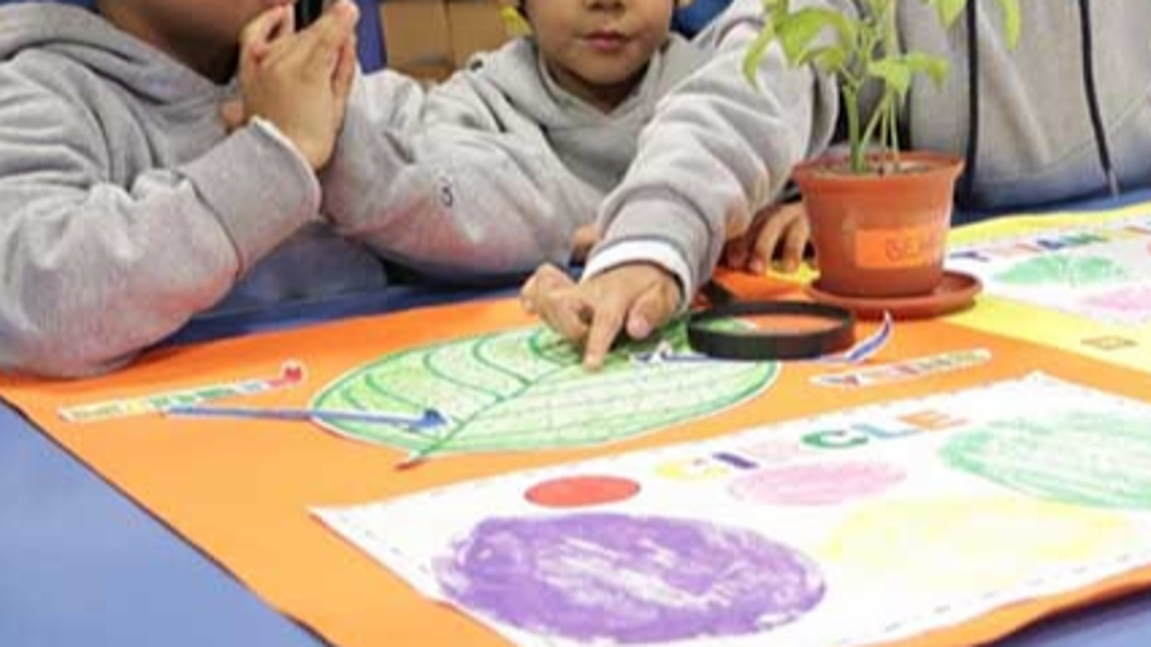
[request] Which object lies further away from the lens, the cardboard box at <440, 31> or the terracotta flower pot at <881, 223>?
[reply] the cardboard box
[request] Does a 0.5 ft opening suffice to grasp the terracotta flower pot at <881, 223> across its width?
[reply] yes
